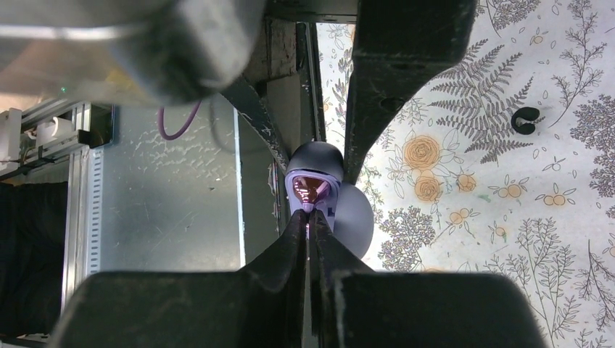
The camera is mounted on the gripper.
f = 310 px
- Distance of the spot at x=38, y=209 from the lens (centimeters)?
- 71.3 centimeters
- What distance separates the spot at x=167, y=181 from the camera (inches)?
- 20.8 inches
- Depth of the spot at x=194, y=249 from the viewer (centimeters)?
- 48.3 centimeters
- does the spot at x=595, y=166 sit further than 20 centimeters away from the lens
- Yes
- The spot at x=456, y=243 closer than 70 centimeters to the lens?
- Yes
